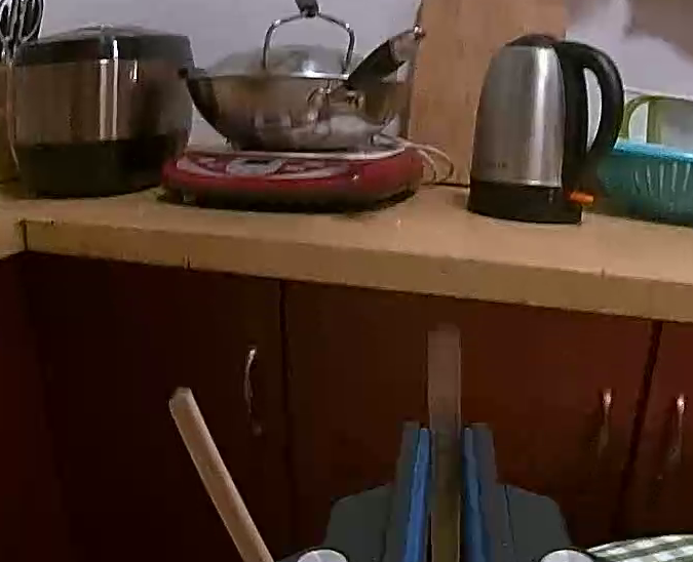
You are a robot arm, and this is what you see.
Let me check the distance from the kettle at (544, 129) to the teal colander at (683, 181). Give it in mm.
218 millimetres

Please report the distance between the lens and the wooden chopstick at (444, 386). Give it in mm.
110 millimetres

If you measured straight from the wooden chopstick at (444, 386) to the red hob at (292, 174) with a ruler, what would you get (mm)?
644 millimetres

